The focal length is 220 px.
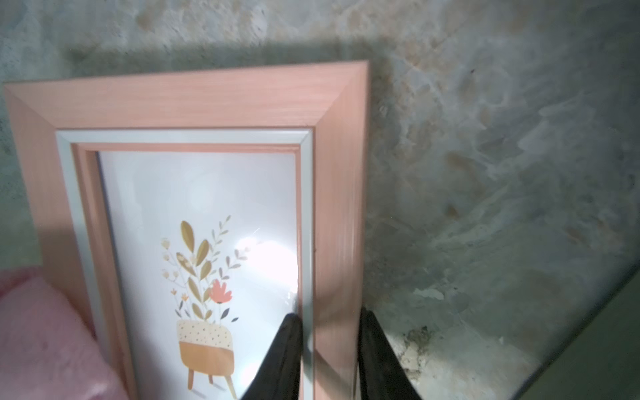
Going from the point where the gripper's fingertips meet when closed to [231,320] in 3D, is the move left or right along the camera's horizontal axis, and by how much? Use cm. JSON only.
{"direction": "left", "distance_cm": 4.2}

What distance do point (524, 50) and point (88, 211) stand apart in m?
0.175

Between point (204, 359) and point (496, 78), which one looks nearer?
point (496, 78)

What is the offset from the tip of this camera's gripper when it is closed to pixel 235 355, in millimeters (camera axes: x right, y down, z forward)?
(-42, 19, 11)

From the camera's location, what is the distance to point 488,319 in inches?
3.36

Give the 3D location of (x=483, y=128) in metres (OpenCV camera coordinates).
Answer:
(0.053, -0.022, 0.074)

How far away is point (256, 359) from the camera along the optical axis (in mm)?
105

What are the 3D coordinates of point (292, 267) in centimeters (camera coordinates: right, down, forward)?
(-1.2, 2.6, 9.2)

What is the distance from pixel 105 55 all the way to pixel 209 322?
118mm

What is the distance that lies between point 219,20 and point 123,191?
7.9cm

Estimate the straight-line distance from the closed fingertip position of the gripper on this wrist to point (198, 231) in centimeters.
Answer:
6.5

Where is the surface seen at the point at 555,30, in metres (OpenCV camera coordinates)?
(0.069, -0.046, 0.066)

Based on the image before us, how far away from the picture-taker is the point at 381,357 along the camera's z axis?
6.9 cm

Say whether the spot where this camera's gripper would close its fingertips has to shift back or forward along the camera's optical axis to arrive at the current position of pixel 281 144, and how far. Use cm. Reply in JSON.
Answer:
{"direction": "back", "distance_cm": 2.0}

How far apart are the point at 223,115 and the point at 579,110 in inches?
4.45

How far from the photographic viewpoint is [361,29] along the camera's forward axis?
74mm

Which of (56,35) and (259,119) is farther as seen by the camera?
(56,35)

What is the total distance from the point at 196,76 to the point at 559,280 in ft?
0.462

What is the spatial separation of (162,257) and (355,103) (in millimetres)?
104

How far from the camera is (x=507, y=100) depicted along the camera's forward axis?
0.072 meters

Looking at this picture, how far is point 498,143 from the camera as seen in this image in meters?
0.074

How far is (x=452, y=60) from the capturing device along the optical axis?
0.072 meters

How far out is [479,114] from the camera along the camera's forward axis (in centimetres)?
7.4

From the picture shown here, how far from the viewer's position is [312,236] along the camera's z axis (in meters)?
0.080

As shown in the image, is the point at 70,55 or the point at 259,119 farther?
the point at 70,55
